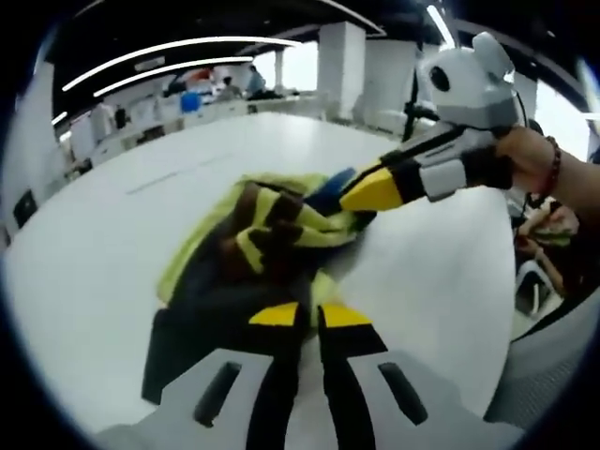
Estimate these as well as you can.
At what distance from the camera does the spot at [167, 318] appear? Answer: About 10.8 centimetres
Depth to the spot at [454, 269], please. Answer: About 16.7 centimetres
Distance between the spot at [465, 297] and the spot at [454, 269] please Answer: About 3.7 centimetres
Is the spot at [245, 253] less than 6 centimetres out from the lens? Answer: No
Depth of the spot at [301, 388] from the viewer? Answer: About 9.2 centimetres
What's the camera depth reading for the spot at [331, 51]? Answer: About 319.1 centimetres
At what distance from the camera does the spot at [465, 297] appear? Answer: About 13.7 centimetres
